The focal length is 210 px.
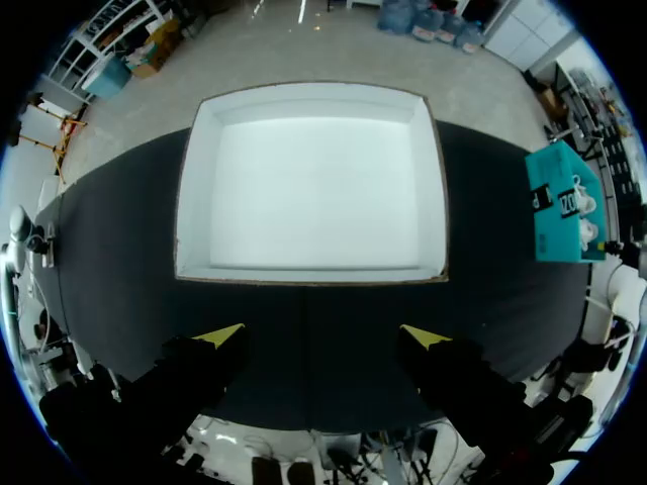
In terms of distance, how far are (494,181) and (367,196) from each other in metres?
0.32

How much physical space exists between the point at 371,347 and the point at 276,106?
46.2 cm

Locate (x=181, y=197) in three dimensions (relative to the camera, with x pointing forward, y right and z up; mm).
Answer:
(252, -206, 73)

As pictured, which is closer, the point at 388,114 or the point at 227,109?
the point at 227,109

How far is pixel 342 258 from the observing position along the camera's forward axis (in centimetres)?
34.7

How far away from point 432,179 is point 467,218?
0.15 m

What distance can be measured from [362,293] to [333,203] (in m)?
0.16

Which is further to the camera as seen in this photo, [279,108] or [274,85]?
[279,108]

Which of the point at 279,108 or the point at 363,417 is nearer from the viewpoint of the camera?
the point at 279,108

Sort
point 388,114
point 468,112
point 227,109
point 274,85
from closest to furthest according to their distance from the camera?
1. point 274,85
2. point 227,109
3. point 388,114
4. point 468,112

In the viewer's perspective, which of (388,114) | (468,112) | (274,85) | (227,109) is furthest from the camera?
(468,112)

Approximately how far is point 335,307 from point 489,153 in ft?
1.60

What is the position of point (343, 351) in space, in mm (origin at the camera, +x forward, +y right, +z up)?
(351, 34, -185)

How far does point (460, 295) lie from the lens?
350 mm

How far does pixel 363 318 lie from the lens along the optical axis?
35.0 cm

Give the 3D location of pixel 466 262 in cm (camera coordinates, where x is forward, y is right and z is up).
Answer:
(35.0, 27.7, -2.8)

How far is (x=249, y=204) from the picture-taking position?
0.35 meters

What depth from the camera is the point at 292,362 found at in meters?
0.35

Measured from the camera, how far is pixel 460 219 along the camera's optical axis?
0.35 m

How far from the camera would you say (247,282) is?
0.813 feet

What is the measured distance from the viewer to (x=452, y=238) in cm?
35.0

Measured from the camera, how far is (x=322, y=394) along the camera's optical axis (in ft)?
1.15

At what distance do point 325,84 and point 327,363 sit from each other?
466 millimetres
